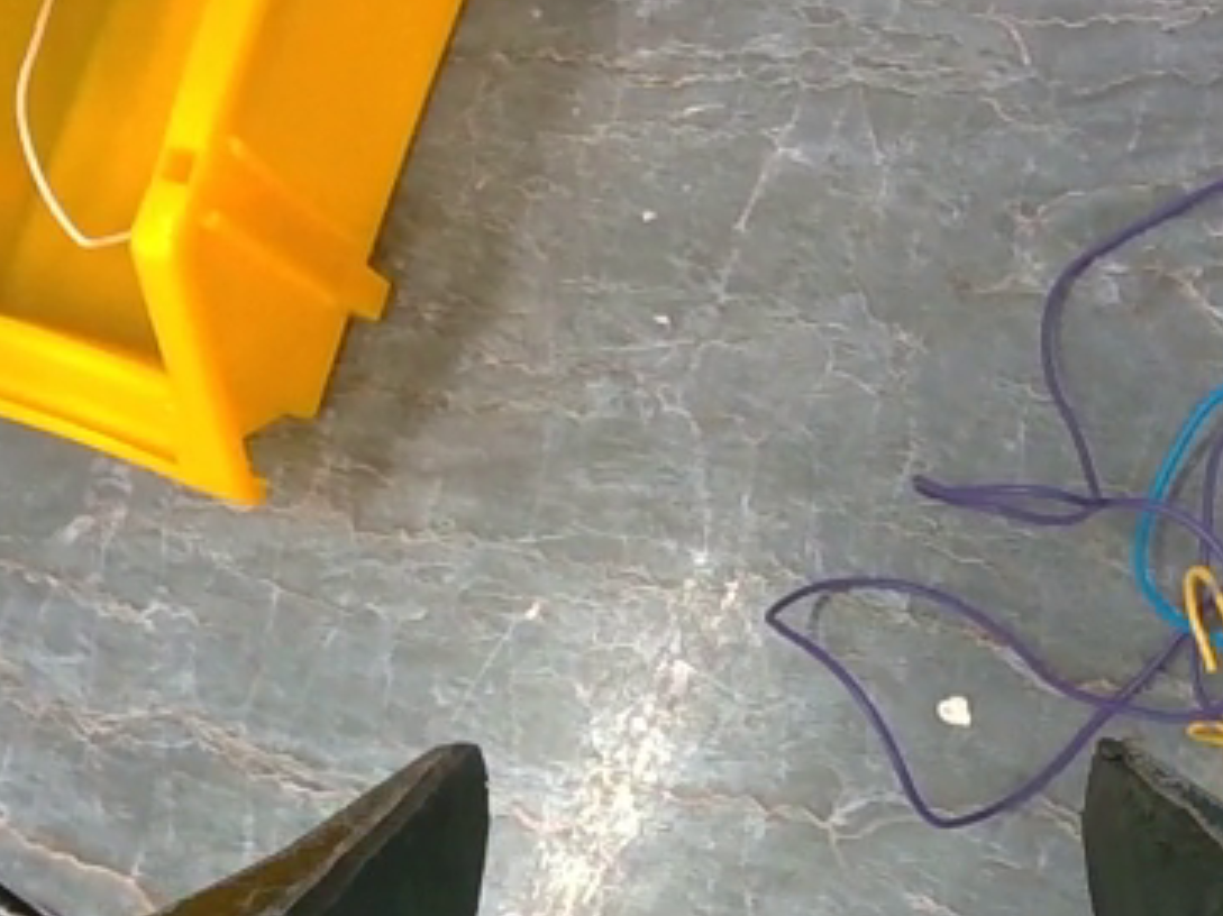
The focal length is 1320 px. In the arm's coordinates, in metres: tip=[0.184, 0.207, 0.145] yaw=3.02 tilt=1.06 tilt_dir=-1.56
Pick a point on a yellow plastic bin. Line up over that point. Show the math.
Yellow plastic bin: at (240, 45)
Spot straight below the gripper: (926, 809)
Gap right in the image ≈ -0.115 m
Gap up in the image ≈ 0.142 m
Image right, in the arm's axes = (cos(yaw), sin(yaw)) = (cos(3.02), sin(3.02)) = (-0.993, 0.121)
Image up, in the arm's axes = (-sin(yaw), cos(yaw)) = (-0.121, -0.993)
Move = gap right × image right + gap up × image up = -0.115 × (-0.993, 0.121) + 0.142 × (-0.121, -0.993) = (0.097, -0.155) m
Target = tip + move = (0.184, 0.207) + (0.097, -0.155) = (0.281, 0.052) m
Distance to move = √(0.097² + (-0.155)²) = 0.183 m
Already lined up (within 0.02 m)? 0.183 ≥ 0.02, so no
